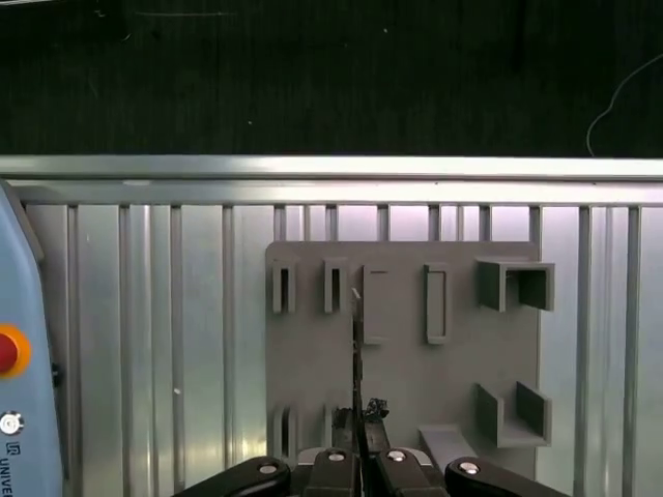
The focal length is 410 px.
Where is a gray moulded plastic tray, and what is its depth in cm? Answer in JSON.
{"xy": [450, 352], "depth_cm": 31.2}
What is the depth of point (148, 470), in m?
0.318
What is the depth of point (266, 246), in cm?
31.2
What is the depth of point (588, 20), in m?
1.128
